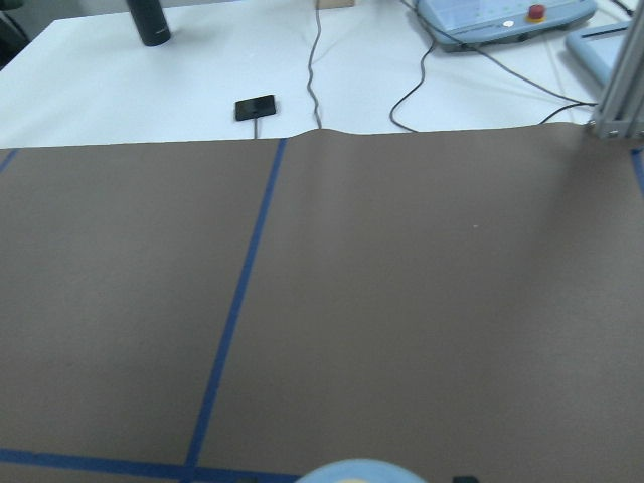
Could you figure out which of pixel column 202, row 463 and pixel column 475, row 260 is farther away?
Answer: pixel column 475, row 260
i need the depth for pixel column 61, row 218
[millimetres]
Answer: 567
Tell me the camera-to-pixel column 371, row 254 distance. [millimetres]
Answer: 463
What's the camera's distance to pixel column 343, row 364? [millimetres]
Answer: 393
